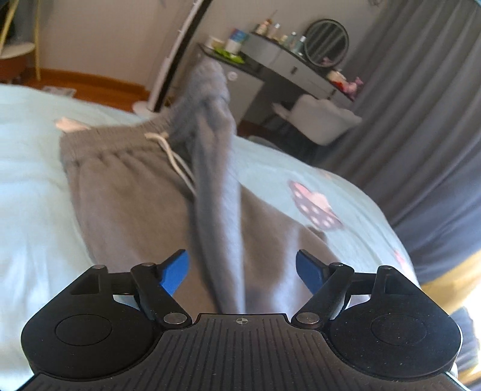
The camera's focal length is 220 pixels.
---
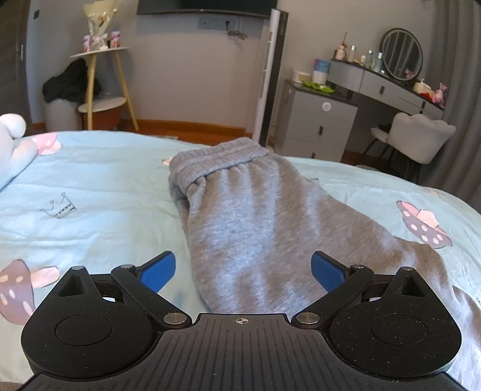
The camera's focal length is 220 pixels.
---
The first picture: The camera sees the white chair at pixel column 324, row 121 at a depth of 1.246m.
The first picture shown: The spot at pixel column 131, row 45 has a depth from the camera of 1.093m.
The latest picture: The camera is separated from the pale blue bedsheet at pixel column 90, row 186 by 0.282m.
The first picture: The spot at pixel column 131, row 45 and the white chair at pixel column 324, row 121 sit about 1.352m from each other.
